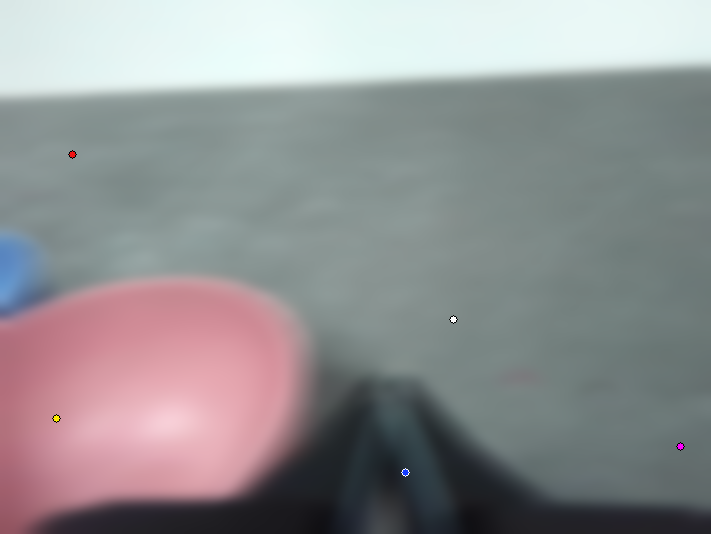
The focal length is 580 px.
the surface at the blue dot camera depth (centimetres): 10.1
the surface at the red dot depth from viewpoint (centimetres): 64.1
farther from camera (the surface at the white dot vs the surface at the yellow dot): surface at the white dot
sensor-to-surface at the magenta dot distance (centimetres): 24.3
